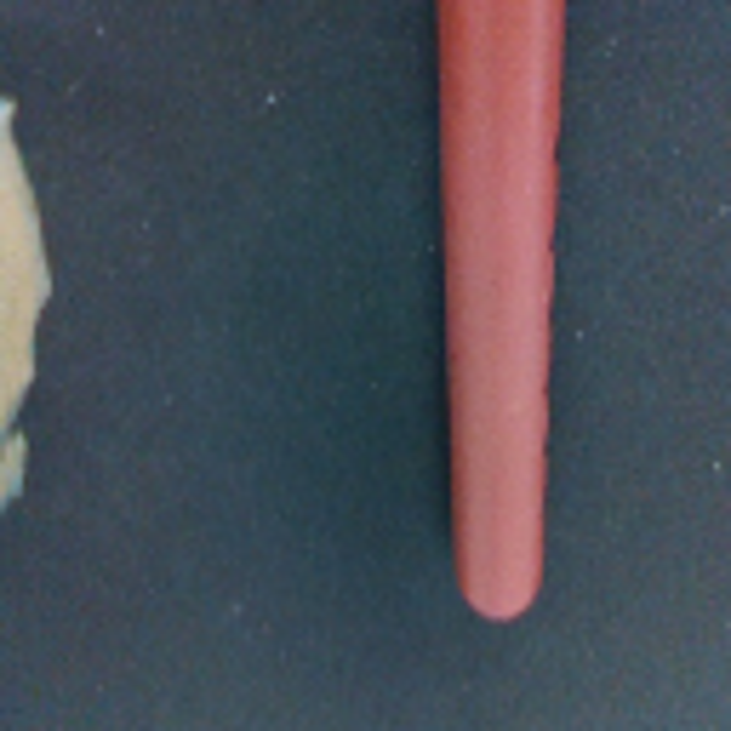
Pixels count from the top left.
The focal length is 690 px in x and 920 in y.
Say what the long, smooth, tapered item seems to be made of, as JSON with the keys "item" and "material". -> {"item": "long tapered item", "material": "probably plastic"}
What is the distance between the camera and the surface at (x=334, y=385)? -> Around 14.2 cm.
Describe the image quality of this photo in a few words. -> Soft, slightly blurry and grainy
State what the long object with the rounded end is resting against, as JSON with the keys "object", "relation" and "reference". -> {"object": "long reddish object with a rounded end", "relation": "on", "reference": "dark speckled surface"}
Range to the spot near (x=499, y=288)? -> Around 11.7 cm.
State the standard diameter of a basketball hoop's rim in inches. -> A standard basketball hoop's rim is 18 inches in diameter.
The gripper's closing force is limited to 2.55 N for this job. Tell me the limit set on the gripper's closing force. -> The closing force is limited to 2.55 N.
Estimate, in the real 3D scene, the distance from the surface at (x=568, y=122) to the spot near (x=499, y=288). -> Around 2.6 cm.
